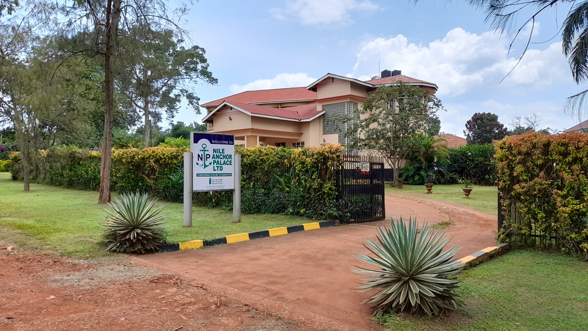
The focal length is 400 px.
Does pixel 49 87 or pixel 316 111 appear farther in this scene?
pixel 316 111

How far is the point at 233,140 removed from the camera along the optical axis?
34.6ft

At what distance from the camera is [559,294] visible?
15.6 feet

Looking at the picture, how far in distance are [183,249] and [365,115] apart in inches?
880

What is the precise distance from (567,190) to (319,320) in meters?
4.95

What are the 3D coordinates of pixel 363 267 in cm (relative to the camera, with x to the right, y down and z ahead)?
(109, 161, 626)

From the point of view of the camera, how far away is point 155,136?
1674 inches

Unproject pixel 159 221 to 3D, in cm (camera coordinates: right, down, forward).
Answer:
(-249, 103, 734)

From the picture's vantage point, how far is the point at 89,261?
621 centimetres

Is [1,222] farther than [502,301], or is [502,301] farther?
[1,222]

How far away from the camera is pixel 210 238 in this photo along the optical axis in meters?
8.01

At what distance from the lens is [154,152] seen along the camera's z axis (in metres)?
15.5

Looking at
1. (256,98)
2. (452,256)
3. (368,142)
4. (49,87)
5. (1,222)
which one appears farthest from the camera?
(256,98)

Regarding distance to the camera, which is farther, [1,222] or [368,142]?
[368,142]

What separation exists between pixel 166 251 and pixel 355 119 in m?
20.7

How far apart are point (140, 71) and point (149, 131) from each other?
83.2ft

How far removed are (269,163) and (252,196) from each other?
1.21 metres

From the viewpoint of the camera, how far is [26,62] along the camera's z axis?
1795 cm

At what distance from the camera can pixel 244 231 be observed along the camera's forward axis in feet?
29.2

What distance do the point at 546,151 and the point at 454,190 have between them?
621 inches

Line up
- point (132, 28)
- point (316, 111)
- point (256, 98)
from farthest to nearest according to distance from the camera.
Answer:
point (256, 98) > point (316, 111) > point (132, 28)

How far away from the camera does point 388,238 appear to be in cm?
447

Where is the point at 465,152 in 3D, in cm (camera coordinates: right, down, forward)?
(1195, -89, 2764)
